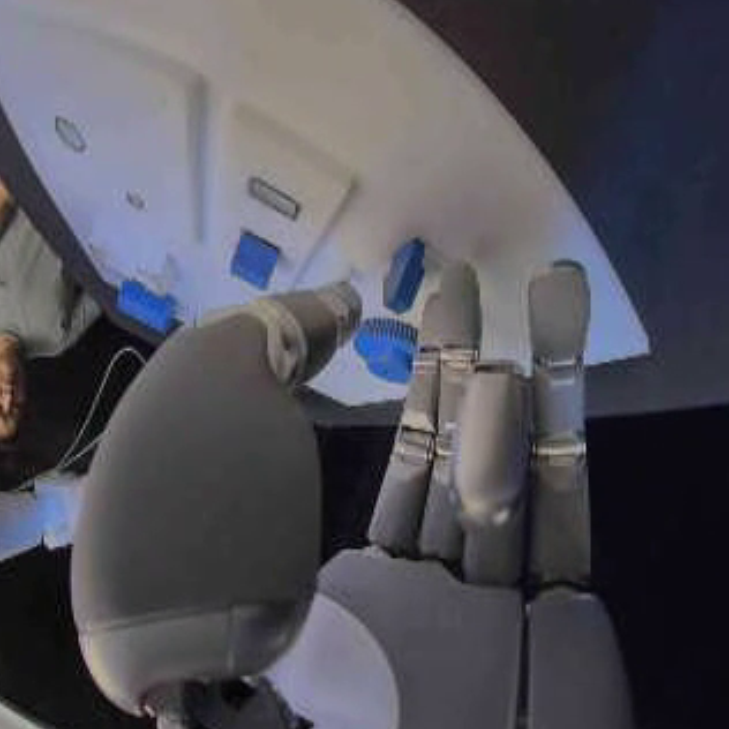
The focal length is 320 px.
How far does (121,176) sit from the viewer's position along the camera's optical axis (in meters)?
0.13

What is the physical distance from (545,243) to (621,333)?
0.07 m

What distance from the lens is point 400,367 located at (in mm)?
213

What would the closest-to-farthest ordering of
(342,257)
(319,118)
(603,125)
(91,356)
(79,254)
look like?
1. (603,125)
2. (319,118)
3. (342,257)
4. (79,254)
5. (91,356)

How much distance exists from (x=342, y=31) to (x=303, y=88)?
0.075 ft

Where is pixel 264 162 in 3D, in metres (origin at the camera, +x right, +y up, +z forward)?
(-0.039, 0.065, 0.111)

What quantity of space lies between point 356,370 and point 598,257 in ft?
0.78

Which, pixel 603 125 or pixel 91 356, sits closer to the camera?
pixel 603 125

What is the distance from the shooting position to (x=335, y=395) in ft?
1.42

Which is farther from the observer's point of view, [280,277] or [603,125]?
[280,277]

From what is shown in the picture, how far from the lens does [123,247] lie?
7.53 inches

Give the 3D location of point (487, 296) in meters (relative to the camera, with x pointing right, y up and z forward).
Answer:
(0.064, 0.028, 0.154)

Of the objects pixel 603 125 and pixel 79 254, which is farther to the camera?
pixel 79 254

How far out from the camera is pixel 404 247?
13.9 centimetres

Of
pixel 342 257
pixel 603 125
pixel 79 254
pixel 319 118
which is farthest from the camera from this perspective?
pixel 79 254

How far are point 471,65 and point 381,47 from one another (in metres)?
0.03

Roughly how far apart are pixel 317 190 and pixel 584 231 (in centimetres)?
10.9

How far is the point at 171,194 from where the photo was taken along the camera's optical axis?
0.14 metres

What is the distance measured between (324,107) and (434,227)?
6.0 centimetres

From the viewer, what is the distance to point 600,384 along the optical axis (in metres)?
0.19

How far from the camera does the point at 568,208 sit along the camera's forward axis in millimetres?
98

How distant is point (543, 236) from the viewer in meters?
0.11

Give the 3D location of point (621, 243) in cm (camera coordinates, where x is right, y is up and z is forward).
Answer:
(10.6, 4.1, 10.0)
